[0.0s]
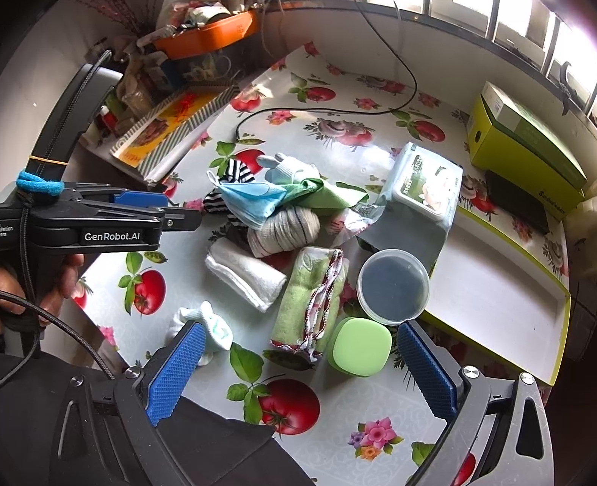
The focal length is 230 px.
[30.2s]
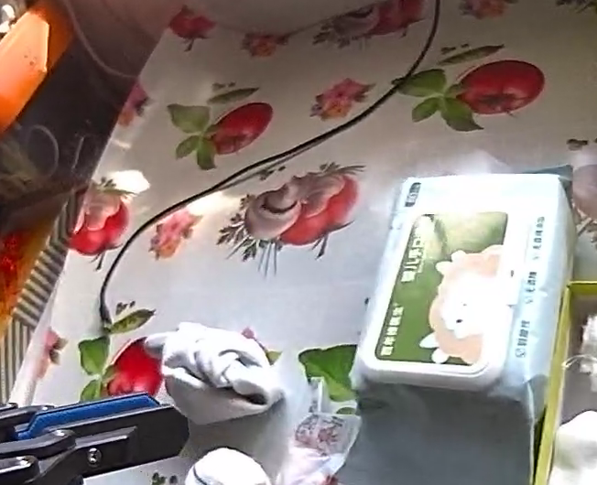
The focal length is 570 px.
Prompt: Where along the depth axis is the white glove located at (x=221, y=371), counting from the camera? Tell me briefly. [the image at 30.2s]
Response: Roughly 308 mm from the viewpoint.

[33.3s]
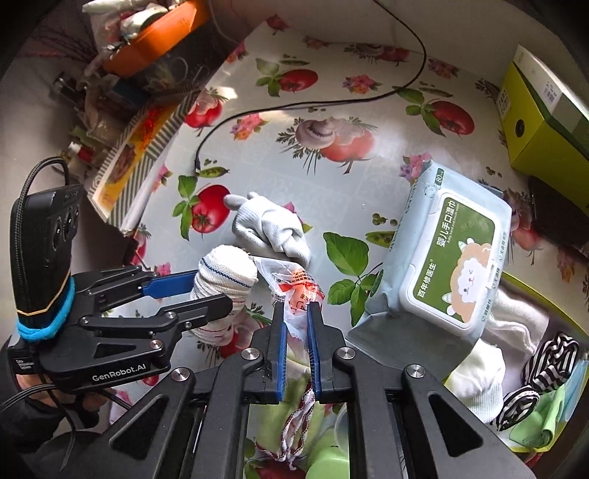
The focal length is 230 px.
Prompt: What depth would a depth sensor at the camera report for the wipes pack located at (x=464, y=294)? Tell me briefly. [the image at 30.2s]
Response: I'd estimate 230 mm.

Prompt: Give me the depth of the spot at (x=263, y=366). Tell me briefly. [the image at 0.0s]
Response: It's roughly 230 mm from the lens.

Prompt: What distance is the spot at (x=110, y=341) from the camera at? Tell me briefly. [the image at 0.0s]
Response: Depth: 250 mm.

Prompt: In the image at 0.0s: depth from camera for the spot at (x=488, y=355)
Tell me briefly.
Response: Close to 177 mm.

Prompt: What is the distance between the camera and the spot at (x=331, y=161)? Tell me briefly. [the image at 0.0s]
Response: About 346 mm.

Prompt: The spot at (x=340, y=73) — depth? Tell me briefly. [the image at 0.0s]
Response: 483 mm or so.

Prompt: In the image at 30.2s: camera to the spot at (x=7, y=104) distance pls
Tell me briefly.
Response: Around 569 mm.

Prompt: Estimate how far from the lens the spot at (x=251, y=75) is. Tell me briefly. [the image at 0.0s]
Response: Maybe 555 mm.

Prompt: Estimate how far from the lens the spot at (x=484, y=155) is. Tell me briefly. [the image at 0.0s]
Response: Roughly 294 mm from the viewpoint.

